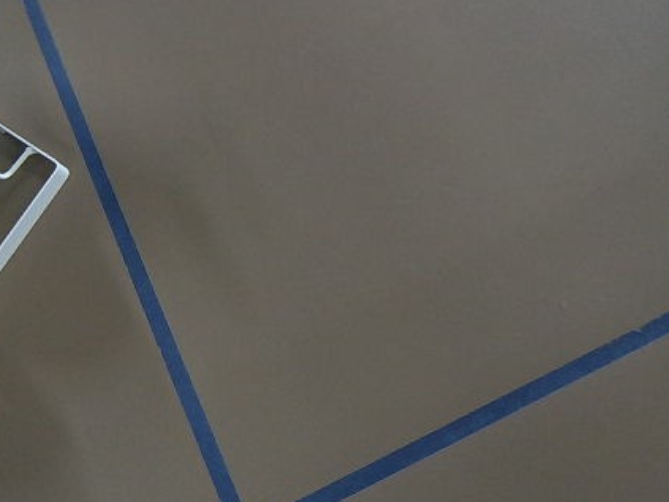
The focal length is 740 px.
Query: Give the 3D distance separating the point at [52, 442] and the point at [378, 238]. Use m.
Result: Approx. 0.21m.
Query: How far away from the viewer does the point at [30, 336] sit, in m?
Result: Approx. 0.43m.
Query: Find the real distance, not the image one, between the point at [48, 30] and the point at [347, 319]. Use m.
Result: Approx. 0.28m.
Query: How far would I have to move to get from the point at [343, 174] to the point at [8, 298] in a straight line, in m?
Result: Approx. 0.21m.
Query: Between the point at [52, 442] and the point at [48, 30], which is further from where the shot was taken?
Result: The point at [48, 30].
